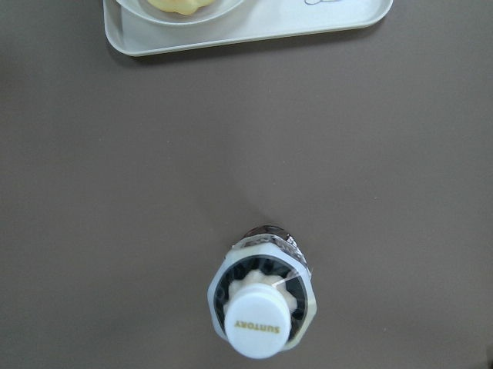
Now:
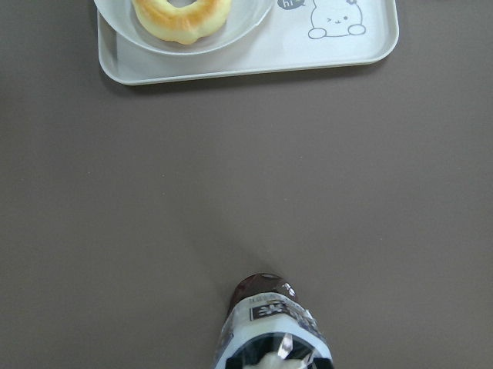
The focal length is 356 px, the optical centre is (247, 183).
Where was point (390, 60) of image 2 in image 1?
[385, 23]
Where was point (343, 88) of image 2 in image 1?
[339, 52]
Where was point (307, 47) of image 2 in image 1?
[304, 13]
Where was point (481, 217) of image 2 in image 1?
[474, 174]
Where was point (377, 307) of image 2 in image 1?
[371, 260]
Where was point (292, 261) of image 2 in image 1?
[291, 219]
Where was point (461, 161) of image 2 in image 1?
[454, 119]
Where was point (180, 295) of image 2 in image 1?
[188, 251]
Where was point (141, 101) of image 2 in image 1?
[146, 71]
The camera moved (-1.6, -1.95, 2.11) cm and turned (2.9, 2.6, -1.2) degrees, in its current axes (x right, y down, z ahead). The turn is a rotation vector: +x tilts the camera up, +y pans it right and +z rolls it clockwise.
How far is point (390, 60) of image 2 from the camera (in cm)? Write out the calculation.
Same point in image 1: (385, 23)
Lens distortion: small
Corrected for the turn = (385, 23) rotated by (-2.9, -2.6, 1.2) degrees = (367, 49)
Shift in x = 367 − 390 = -23 px
Pixels from centre = 367 − 247 = 120 px
Depth = (focal length × move right − pixels from centre × move ahead) ÷ shift = (356 × (-1.6) − 120 × 2.11) ÷ (-23) = (-569.6 − 253.2) ÷ (-23) = -822.8 ÷ (-23) = 35.8 cm
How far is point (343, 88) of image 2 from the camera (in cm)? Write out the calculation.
Same point in image 1: (339, 52)
Lens distortion: small
Corrected for the turn = (339, 52) rotated by (-2.9, -2.6, 1.2) degrees = (323, 75)
Shift in x = 323 − 343 = -20 px
Pixels from centre = 323 − 247 = 76 px
Depth = (focal length × move right − pixels from centre × move ahead) ÷ shift = (356 × (-1.6) − 76 × 2.11) ÷ (-20) = (-569.6 − 160.36) ÷ (-20) = -729.96 ÷ (-20) = 36.5 cm
